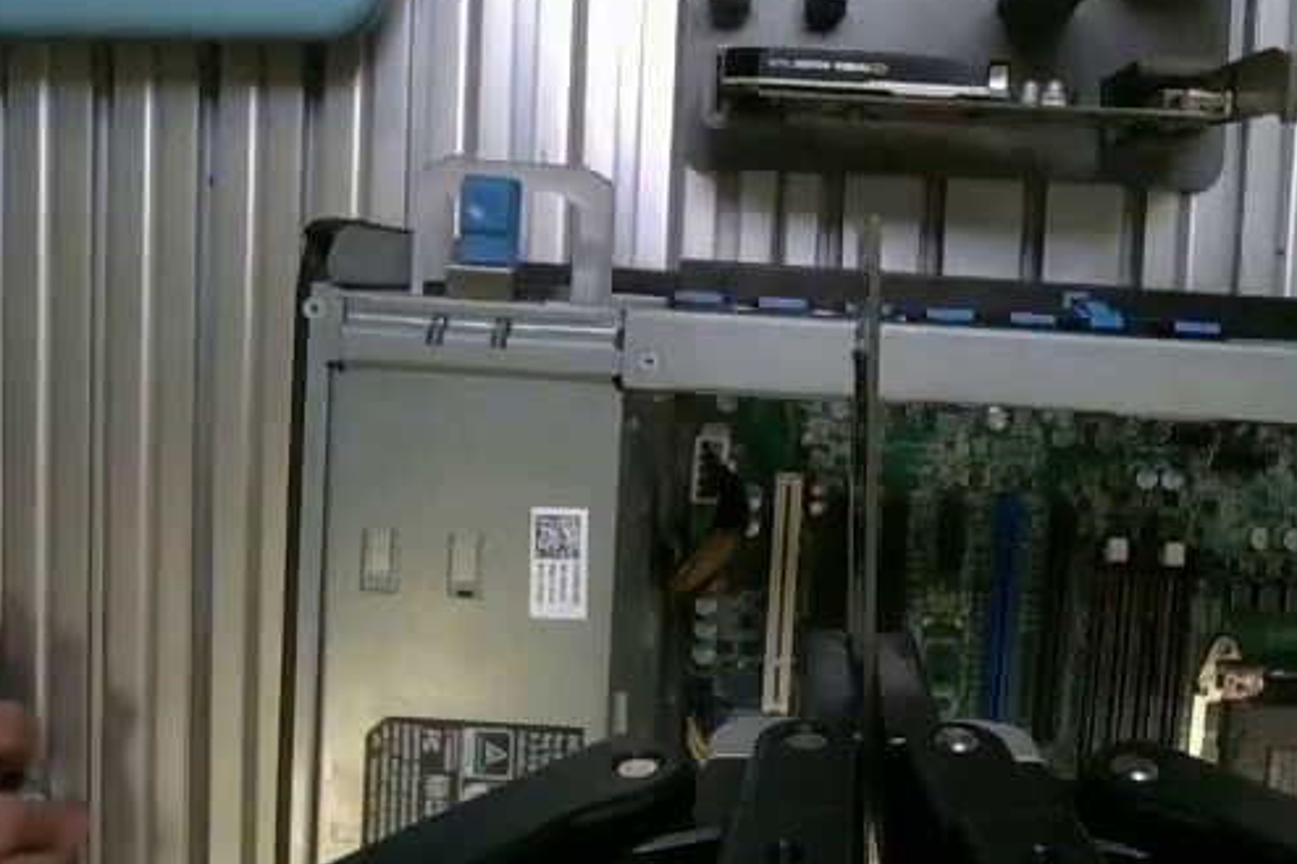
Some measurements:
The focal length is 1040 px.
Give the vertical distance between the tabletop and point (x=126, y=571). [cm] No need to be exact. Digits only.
0

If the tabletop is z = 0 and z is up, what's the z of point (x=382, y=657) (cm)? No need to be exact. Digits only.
17

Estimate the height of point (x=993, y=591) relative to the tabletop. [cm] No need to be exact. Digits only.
3

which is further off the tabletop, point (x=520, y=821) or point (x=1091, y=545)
point (x=520, y=821)

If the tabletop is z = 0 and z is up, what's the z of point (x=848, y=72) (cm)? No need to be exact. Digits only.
8

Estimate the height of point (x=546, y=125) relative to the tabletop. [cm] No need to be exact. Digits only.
0

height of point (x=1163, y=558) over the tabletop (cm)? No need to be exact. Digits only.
4

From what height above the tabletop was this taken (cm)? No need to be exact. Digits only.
40

